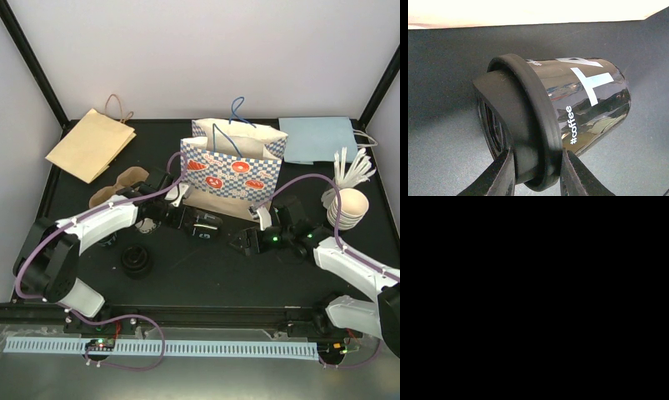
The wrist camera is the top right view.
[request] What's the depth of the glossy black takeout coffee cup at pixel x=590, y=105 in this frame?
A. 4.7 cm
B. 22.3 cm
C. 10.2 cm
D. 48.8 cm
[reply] C
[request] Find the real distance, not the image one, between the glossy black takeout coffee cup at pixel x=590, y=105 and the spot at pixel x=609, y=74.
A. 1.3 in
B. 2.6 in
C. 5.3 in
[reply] A
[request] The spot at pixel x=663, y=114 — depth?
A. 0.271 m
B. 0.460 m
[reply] A
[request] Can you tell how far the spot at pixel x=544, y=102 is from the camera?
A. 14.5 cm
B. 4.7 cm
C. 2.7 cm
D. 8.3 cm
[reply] D
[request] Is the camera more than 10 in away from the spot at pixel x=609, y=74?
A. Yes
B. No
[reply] B
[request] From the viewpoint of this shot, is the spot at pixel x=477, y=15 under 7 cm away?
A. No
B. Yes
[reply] A
